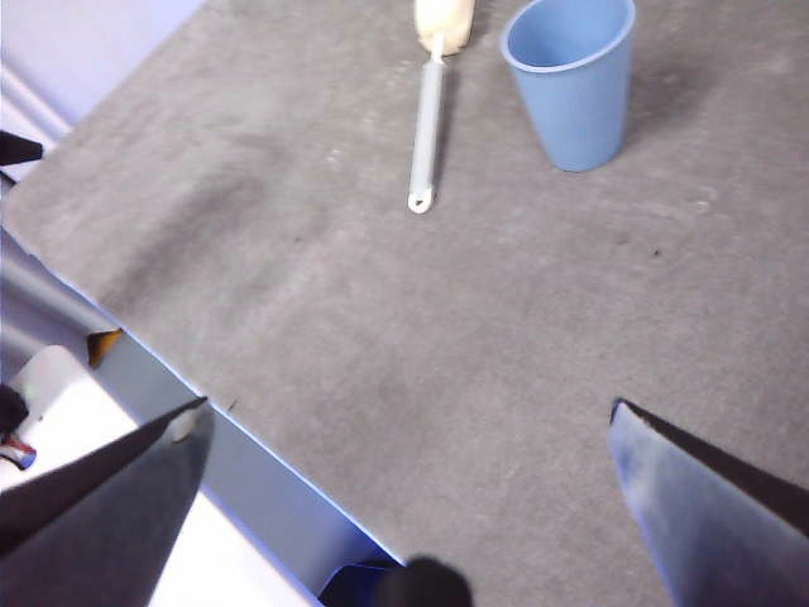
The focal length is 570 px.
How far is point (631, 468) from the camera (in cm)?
12.1
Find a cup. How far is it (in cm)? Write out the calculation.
Location: (565, 49)
Opposite edges: (518, 85), (628, 85)
Span in pixels = 628 − 518 = 110 px
Physical span ≈ 7.3 cm
Depth = focal length × physical span ÷ span in pixels = 570 × 7.3 ÷ 110 = 37.8 cm
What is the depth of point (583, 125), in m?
0.395
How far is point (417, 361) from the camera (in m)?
0.410
